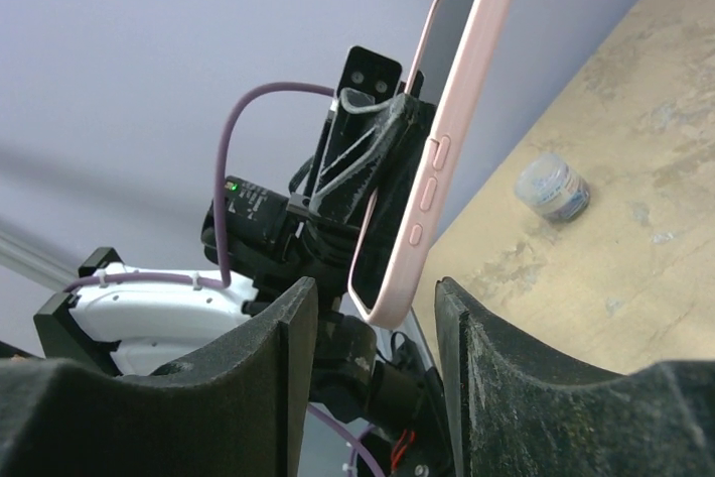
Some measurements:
end effector approach offset of the small round container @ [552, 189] ... 232 mm.
required lateral move for the small round container ... Right.
the phone @ [383, 305] depth (from camera) ... 147 mm.
